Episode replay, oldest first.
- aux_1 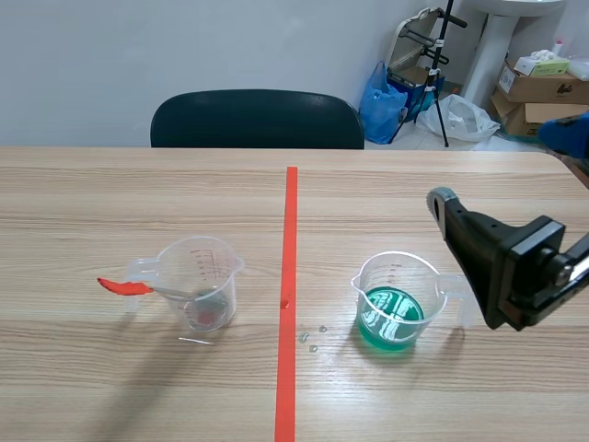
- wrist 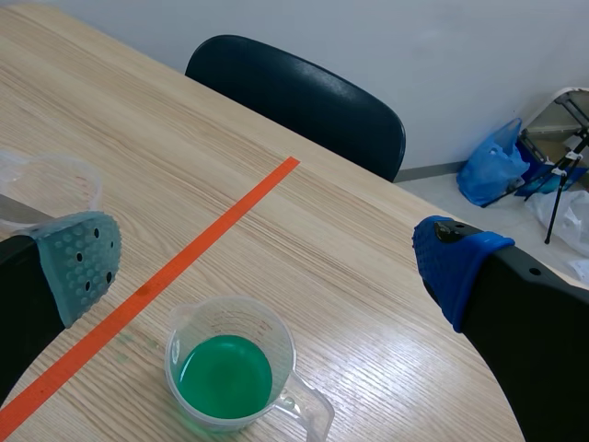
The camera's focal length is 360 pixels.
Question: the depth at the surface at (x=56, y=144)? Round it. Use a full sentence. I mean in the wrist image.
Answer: In camera coordinates, the surface at (x=56, y=144) has a depth of 19 inches.

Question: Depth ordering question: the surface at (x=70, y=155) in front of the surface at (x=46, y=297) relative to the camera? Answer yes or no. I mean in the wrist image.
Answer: no

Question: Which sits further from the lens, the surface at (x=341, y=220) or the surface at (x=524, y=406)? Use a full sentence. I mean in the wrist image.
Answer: Checking the surface at (x=524, y=406) against the surface at (x=341, y=220), the farther from the camera turns out to be the surface at (x=341, y=220).

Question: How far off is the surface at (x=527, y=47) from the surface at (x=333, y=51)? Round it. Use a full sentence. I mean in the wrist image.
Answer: In the real scene, the surface at (x=333, y=51) and the surface at (x=527, y=47) are separated by 34 inches, point to point.

